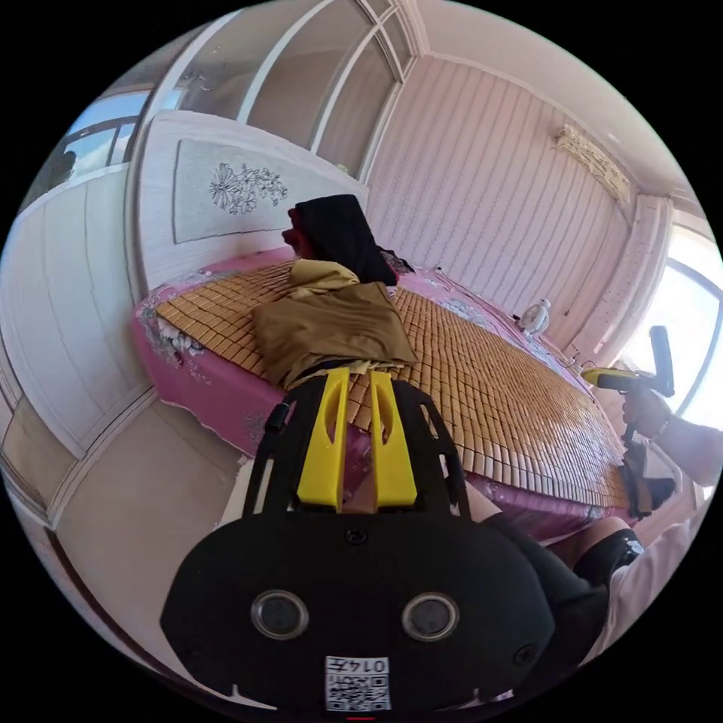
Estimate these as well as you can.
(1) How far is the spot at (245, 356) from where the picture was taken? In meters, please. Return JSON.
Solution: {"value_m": 0.359}
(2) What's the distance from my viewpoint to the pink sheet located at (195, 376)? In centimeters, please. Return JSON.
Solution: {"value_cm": 39.7}
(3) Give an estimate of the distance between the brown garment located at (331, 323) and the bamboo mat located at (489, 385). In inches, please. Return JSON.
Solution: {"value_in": 18.3}
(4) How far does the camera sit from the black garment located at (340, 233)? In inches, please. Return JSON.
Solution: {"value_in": 20.8}
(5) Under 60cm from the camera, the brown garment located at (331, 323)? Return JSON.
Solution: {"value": true}
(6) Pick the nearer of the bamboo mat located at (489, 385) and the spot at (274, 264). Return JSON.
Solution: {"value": "bamboo mat located at (489, 385)"}
